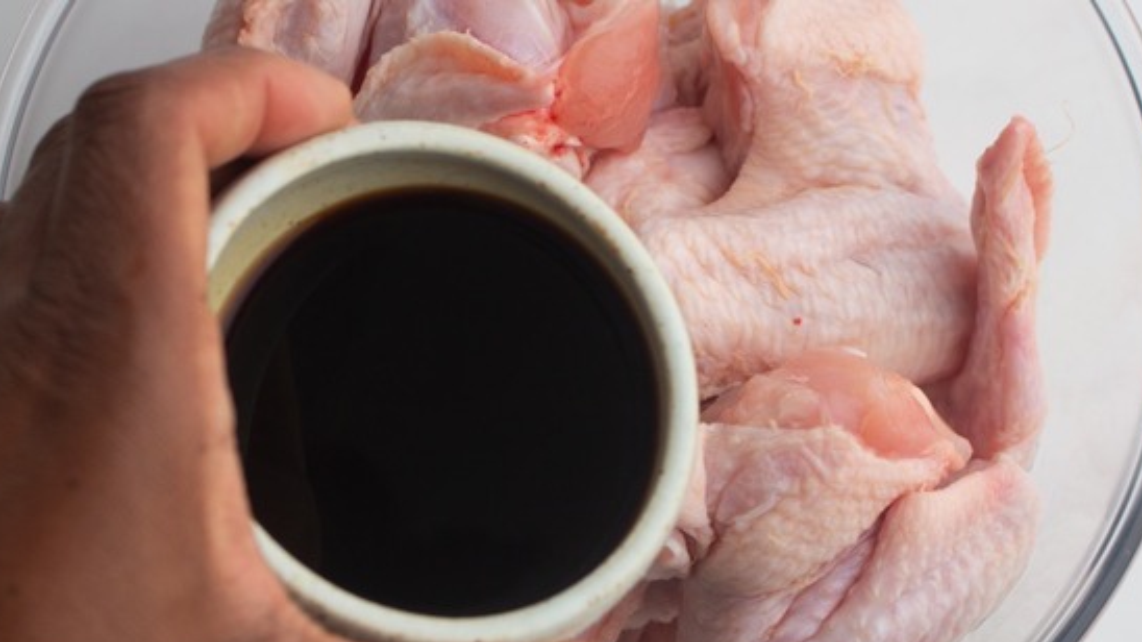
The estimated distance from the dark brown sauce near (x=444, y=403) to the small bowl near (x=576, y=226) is 4.1 centimetres.
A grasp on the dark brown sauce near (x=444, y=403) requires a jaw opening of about 7.6 centimetres.
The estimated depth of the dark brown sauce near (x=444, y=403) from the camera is 33.7 centimetres.
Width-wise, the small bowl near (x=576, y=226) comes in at 8.8 centimetres.
